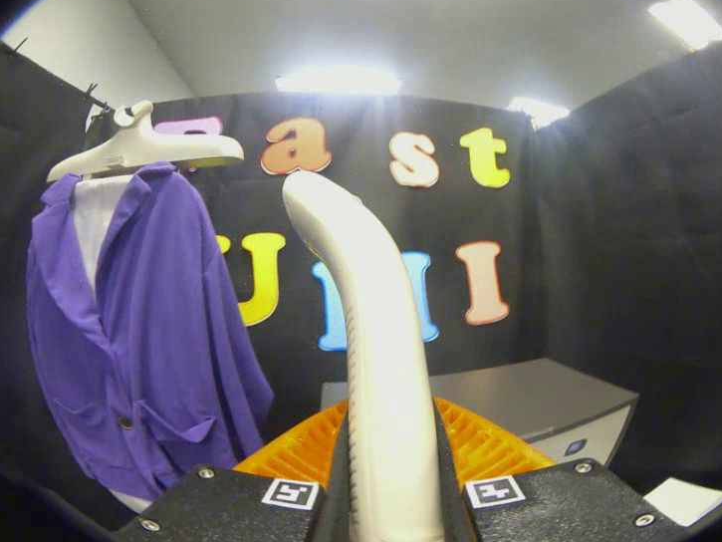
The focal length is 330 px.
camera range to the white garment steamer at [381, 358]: 4.3 in
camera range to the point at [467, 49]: 81.6 in
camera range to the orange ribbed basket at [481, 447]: 3.5 in
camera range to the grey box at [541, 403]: 17.0 in
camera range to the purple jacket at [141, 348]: 12.4 in
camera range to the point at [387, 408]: 3.8 in
